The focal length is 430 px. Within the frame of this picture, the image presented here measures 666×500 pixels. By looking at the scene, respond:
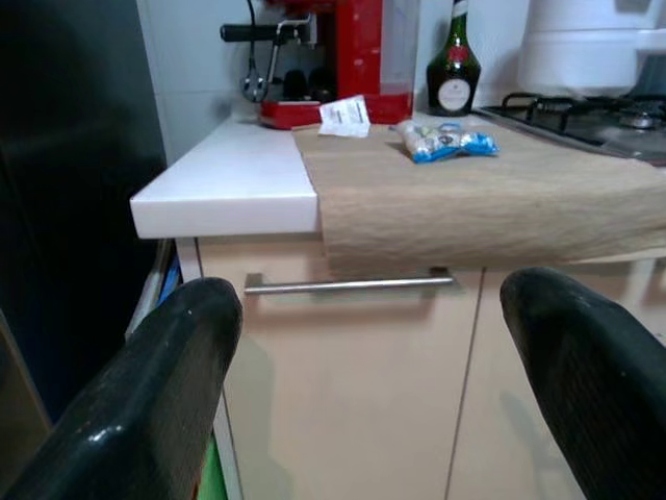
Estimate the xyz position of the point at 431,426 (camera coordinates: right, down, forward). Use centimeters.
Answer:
(12.2, 22.7, 54.9)

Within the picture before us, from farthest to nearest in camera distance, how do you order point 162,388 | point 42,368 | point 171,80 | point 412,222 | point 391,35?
point 171,80 > point 391,35 > point 42,368 > point 412,222 > point 162,388

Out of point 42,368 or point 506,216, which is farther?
point 42,368

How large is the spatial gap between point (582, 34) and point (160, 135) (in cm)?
78.5

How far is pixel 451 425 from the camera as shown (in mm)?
551

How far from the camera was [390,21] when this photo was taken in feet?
2.100

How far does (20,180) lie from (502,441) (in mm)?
656

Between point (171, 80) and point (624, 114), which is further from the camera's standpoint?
point (171, 80)

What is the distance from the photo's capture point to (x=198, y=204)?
1.213ft

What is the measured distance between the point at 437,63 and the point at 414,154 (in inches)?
16.50

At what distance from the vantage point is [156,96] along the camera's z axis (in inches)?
33.87

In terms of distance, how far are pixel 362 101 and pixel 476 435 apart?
519 mm

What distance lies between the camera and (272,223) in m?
0.378

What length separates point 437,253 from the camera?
0.388 metres

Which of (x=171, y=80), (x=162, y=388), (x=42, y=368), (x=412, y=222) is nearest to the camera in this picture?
(x=162, y=388)

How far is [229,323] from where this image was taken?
3.65 inches

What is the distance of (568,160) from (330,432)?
1.432ft

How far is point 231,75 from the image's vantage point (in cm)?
85.6

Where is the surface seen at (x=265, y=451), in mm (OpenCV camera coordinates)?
(-94, 261, 553)

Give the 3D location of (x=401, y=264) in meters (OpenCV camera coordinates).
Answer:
(0.059, 0.011, 0.392)

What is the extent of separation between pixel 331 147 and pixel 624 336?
0.505 meters

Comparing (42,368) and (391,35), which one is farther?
(391,35)

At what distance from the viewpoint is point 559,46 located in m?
0.672
